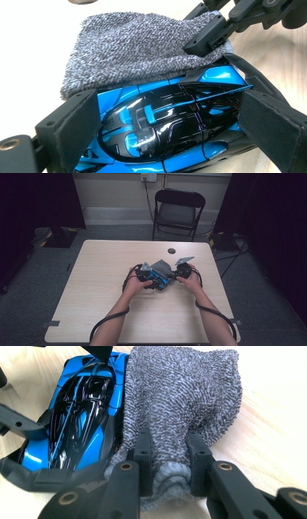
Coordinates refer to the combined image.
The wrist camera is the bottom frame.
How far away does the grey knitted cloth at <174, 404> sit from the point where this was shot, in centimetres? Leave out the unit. 8.4
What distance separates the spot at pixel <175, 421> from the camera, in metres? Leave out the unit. 0.082
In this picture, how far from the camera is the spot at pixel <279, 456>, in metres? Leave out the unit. 0.114
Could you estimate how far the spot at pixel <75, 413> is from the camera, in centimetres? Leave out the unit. 11.1
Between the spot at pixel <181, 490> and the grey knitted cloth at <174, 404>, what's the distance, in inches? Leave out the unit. 1.7
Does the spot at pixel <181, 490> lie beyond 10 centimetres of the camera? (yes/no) no
